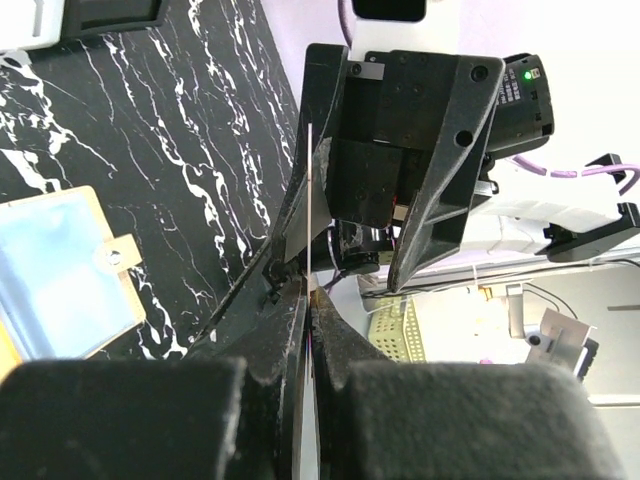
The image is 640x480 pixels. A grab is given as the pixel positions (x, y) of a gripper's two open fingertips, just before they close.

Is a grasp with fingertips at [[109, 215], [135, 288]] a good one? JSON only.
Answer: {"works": true}

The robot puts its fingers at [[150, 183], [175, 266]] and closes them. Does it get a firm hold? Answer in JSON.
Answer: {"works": false, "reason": "misses"}

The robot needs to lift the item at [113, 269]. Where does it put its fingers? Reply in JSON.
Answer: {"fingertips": [[98, 207], [136, 301]]}

